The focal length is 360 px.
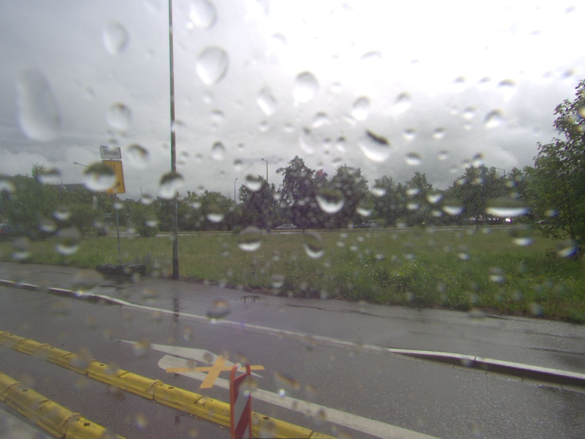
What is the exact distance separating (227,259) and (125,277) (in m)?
4.34

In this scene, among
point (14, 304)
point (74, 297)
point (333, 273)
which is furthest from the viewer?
point (333, 273)

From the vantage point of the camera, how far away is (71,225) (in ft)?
99.9

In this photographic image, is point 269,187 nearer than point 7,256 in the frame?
No

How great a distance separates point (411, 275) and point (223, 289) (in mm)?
4136

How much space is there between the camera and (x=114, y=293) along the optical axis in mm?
7523

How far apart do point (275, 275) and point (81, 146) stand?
6.11 m

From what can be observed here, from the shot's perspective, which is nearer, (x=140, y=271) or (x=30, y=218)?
(x=140, y=271)

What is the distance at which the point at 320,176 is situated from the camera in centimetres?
4974

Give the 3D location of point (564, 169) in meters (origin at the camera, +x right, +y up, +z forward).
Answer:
(8.48, 1.51, 11.60)

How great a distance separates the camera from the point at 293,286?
786 centimetres

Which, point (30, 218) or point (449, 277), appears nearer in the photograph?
point (449, 277)

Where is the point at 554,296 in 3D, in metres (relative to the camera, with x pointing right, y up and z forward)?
(4.30, -1.21, 6.07)

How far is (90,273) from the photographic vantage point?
388 inches

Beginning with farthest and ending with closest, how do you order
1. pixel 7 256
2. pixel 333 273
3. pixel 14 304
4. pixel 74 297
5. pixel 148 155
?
pixel 7 256, pixel 148 155, pixel 333 273, pixel 74 297, pixel 14 304

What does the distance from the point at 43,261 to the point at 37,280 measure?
15.6 feet

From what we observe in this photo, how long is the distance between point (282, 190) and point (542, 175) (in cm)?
3831

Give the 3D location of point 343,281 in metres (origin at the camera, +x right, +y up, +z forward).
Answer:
(1.10, -1.29, 7.84)

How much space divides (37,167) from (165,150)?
25251 millimetres

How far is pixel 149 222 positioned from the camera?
35195 mm

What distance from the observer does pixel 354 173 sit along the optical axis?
7701 cm

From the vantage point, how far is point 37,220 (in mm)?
26772

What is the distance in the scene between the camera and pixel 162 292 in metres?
7.82
